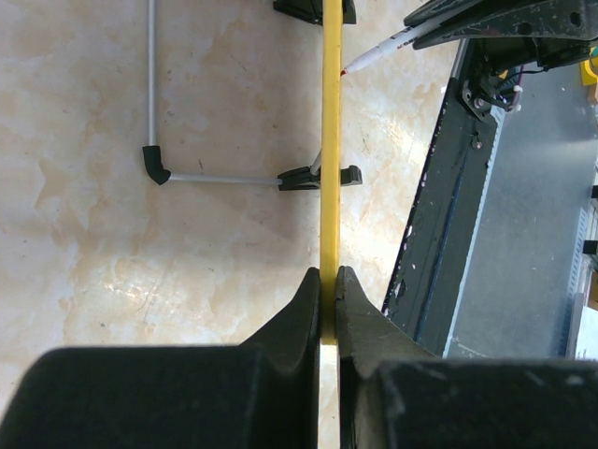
Query: camera to the spot at (558, 223) distance pls
Result: 68.8 cm
Query: Would the spot at (535, 94) be more than 100 cm from the camera in this shot? True or false?
Result: false
Query: how far is it the spot at (358, 246) to the spot at (77, 215)
Result: 23.8 cm
Query: The spot at (559, 207) and the spot at (358, 246): which of them is farther from the lens?
Result: the spot at (559, 207)
Query: From the camera, how far is the spot at (77, 215)?
Result: 24.9 cm
